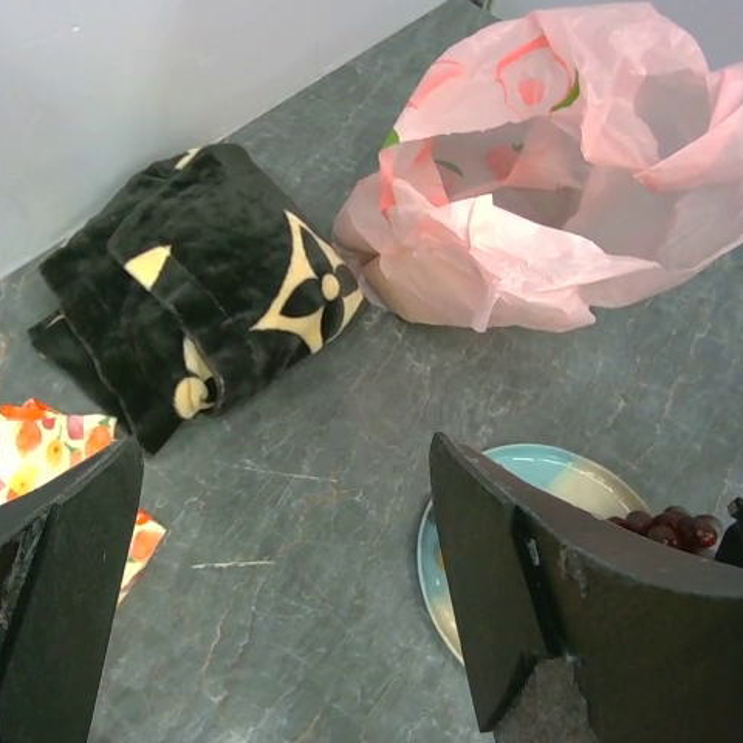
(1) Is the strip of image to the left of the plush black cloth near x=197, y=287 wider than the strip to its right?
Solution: no
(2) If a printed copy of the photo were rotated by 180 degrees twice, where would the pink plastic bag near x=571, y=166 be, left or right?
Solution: right
